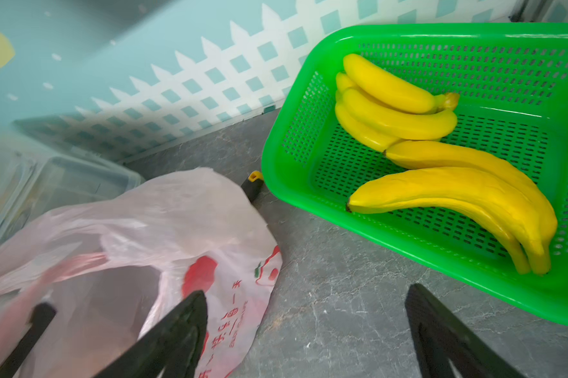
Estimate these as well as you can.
Q: Is it a move to the right to line the TCP up with the bananas located at (435, 188)? (Y/N)
A: Y
Q: Is it a move to the right to line the TCP up with the green basket located at (468, 33)? (Y/N)
A: Y
Q: What's the forward offset of the bananas located at (435, 188) from the fingertips along the tool axis, in centimetres? Number only.
A: 14.4
